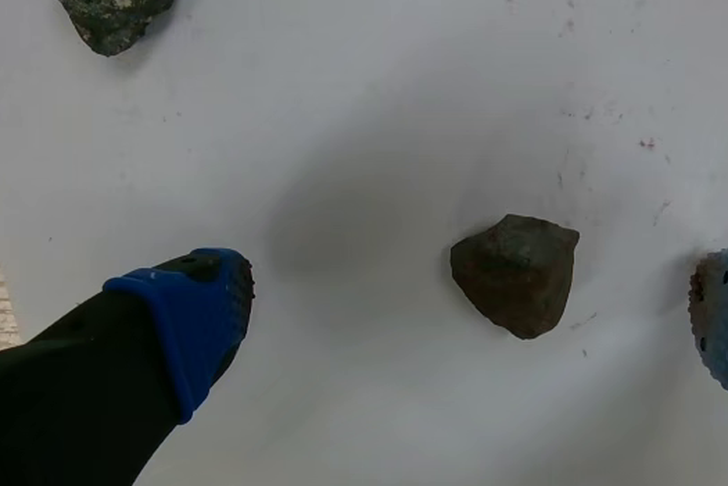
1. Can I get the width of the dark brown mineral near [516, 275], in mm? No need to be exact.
Roughly 24 millimeters.
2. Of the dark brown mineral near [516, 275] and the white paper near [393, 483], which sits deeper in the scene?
The white paper.
